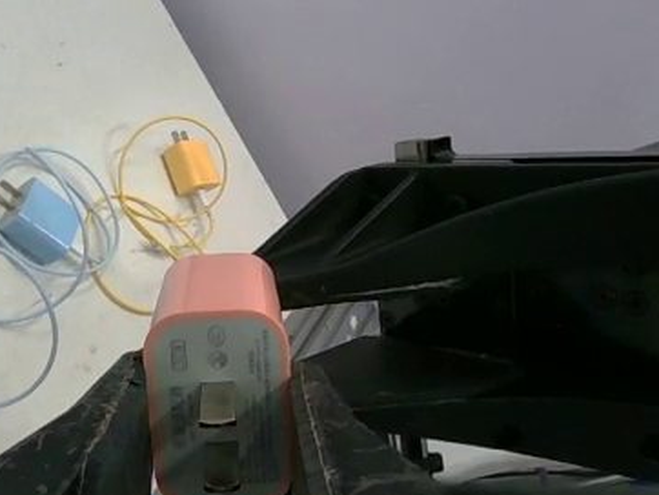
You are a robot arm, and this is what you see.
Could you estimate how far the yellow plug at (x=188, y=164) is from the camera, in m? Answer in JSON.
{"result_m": 0.622}

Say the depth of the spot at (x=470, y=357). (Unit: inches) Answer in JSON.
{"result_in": 8.2}

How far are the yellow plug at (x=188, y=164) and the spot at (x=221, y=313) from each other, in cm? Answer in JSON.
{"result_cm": 50.9}

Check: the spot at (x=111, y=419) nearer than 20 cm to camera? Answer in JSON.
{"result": true}

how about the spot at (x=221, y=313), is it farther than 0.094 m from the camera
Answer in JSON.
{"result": true}

